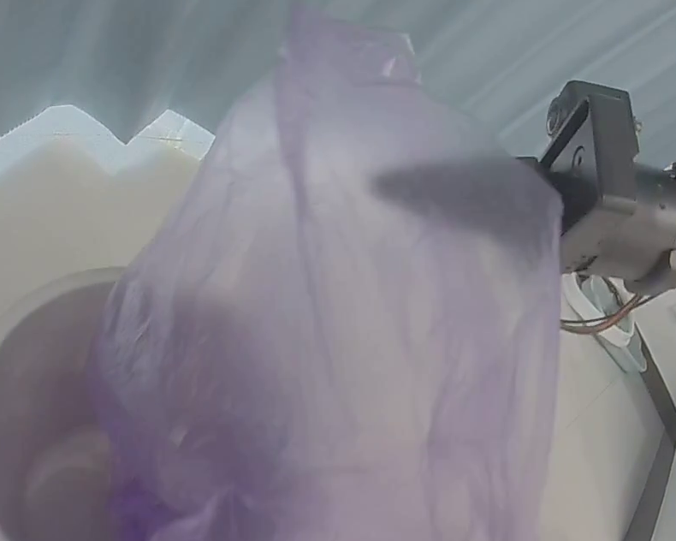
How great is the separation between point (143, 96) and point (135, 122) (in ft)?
0.184

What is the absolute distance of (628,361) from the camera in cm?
138.3

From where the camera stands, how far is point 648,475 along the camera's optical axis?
3.711ft

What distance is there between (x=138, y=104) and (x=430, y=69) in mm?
507

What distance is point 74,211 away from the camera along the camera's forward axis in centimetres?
57.3

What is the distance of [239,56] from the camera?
650 mm

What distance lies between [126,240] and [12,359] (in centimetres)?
38.8

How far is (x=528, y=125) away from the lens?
3.325ft

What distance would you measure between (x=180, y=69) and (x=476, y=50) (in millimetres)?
507

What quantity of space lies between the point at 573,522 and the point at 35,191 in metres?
1.147

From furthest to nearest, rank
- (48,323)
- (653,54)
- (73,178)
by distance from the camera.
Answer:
(653,54) > (73,178) > (48,323)

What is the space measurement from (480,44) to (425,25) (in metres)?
0.161

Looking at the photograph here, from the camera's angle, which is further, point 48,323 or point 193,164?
point 193,164

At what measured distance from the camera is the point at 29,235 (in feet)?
1.687

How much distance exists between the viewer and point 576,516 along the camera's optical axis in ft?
2.593

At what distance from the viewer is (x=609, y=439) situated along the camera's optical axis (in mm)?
1063

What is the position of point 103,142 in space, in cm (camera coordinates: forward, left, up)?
(62.7, 32.9, 19.5)

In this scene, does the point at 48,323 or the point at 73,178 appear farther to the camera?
the point at 73,178

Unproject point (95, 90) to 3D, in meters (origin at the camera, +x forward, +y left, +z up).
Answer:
(0.565, 0.313, 0.248)

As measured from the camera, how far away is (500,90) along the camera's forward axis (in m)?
0.916

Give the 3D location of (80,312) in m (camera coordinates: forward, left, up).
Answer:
(0.269, 0.162, -0.018)

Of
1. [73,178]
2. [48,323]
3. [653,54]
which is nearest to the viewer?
[48,323]
